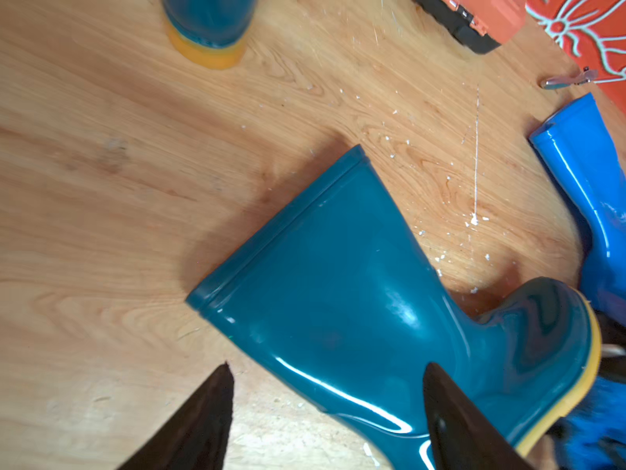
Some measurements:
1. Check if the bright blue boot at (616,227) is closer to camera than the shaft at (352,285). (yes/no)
No
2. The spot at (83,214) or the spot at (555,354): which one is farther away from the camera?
The spot at (555,354)
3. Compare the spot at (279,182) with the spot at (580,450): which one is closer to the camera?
The spot at (279,182)
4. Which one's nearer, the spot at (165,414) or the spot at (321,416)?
The spot at (165,414)
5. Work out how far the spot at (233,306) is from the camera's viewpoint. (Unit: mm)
~176 millimeters
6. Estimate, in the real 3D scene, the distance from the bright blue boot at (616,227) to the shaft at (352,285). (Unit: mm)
~417 millimeters
